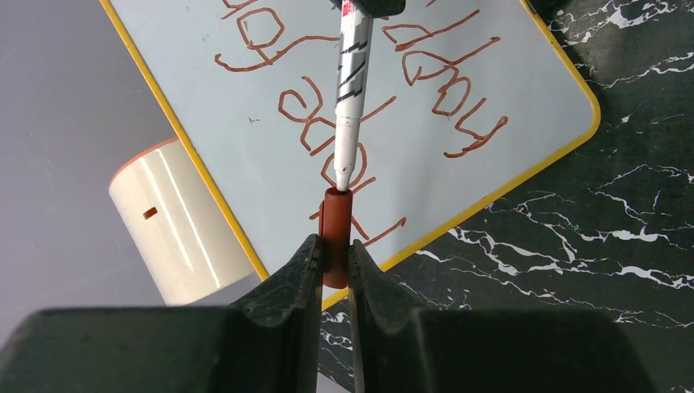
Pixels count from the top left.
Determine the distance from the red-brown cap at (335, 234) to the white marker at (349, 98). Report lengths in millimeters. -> 49 millimeters.
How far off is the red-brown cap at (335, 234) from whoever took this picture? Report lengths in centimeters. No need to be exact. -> 13 centimeters.
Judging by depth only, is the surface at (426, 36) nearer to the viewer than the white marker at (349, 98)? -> Nope.
